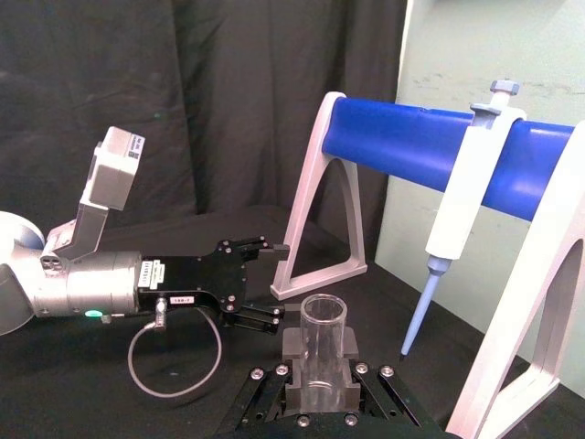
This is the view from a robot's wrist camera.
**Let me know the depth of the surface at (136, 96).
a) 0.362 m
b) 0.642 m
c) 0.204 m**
b)

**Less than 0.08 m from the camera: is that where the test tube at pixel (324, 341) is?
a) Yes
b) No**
b)

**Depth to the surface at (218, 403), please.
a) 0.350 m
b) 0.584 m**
a)

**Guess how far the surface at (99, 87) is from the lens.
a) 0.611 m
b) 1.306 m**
a)

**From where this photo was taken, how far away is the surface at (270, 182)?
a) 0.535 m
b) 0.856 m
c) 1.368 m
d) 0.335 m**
b)

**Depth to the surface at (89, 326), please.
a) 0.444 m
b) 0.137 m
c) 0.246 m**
a)

